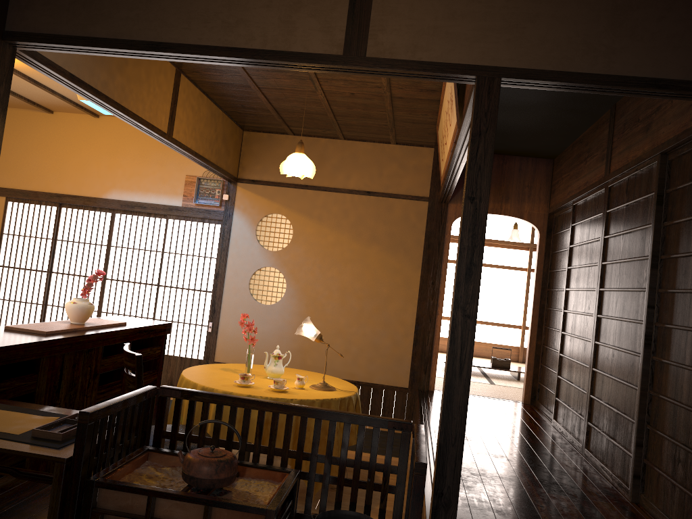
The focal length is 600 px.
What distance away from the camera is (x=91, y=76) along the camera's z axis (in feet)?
12.0

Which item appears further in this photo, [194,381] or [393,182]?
[393,182]

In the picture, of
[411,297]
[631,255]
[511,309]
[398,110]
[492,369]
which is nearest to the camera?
[631,255]

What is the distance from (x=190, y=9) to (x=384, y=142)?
13.0 ft

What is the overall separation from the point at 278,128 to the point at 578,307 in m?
3.55

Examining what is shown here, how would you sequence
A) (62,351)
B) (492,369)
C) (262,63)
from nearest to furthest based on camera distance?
(262,63) < (62,351) < (492,369)

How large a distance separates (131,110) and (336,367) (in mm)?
3491

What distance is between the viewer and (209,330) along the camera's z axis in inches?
260

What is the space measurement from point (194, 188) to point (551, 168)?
12.9ft

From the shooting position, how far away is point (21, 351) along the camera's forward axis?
3106 mm

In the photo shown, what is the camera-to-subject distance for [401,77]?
8.98 feet

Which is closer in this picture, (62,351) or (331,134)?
(62,351)

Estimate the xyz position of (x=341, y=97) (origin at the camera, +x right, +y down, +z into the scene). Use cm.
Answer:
(-4, -124, 515)

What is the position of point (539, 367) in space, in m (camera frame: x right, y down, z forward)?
(2.00, 1.29, 6.19)

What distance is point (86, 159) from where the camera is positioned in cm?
695

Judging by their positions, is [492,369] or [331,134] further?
[492,369]

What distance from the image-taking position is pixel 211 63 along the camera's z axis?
285 centimetres

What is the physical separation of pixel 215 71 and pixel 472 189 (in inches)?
119

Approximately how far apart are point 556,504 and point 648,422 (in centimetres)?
73

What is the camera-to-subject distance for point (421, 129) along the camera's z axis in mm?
5868

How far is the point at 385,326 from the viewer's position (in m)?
6.43

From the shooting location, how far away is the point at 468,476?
351cm

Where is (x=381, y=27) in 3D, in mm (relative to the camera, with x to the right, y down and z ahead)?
(159, -961, 2680)
